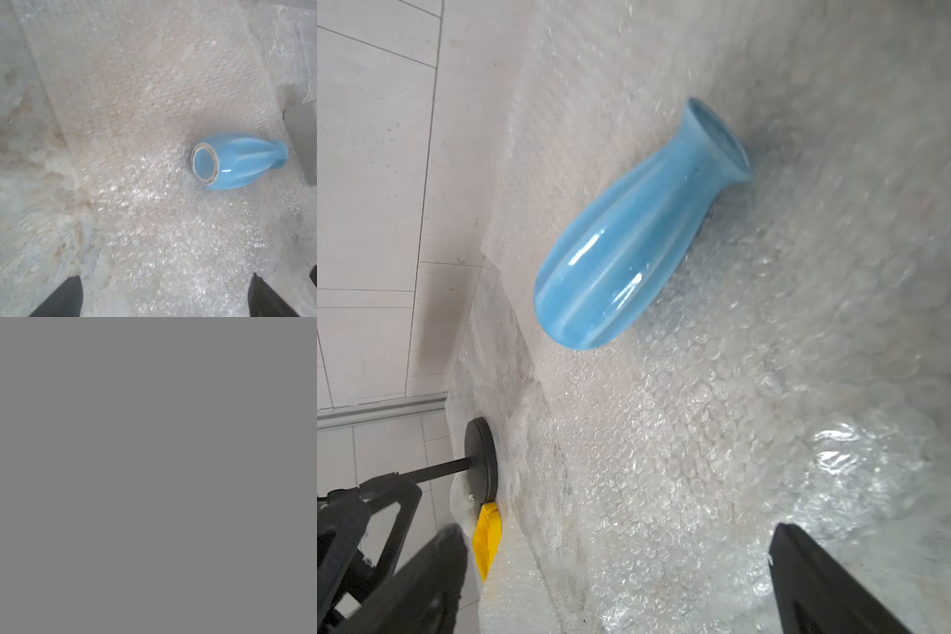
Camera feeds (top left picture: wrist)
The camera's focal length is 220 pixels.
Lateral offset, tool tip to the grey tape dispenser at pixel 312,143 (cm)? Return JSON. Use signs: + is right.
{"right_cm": 20.4}
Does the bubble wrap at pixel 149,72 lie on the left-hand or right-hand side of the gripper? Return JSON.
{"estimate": "left"}
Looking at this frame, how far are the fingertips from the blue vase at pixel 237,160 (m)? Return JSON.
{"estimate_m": 0.158}
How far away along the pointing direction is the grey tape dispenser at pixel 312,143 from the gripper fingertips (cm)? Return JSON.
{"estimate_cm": 22.1}
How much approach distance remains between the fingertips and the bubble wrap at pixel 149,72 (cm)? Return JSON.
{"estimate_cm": 20.1}
